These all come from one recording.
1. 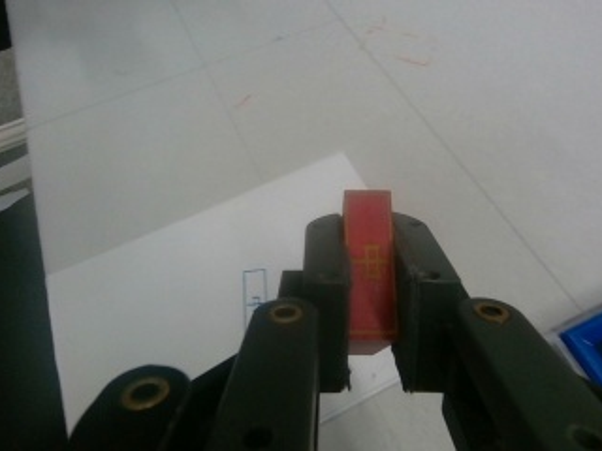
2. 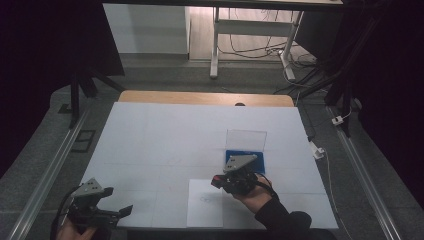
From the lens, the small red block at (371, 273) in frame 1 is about nine centimetres away.
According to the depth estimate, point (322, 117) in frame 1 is twenty-two centimetres from the camera.
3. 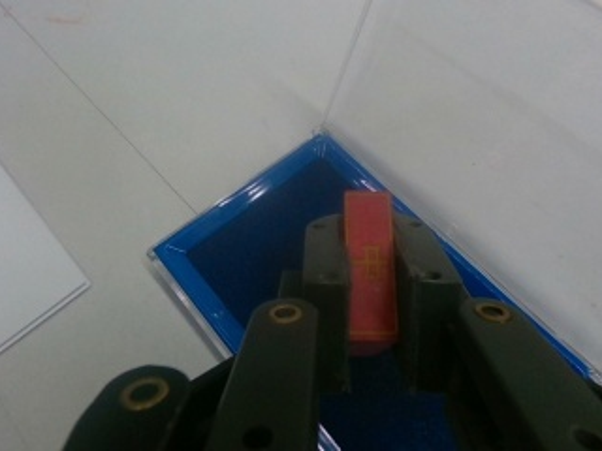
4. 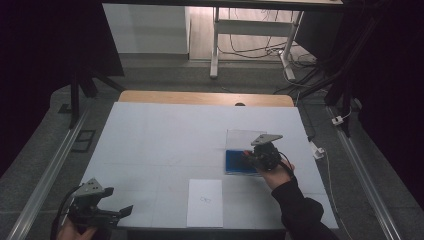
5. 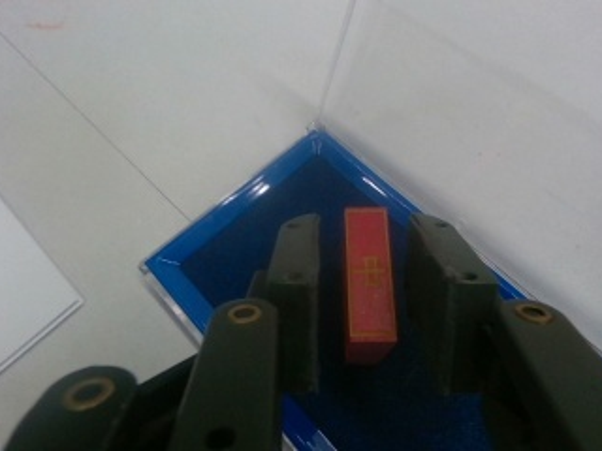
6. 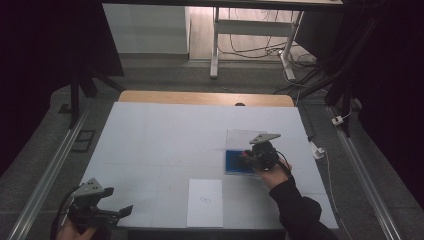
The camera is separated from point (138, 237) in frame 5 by sixteen centimetres.
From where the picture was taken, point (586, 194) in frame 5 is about sixteen centimetres away.
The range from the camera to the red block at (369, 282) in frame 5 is nine centimetres.
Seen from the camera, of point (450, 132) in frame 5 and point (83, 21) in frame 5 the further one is point (83, 21) in frame 5.
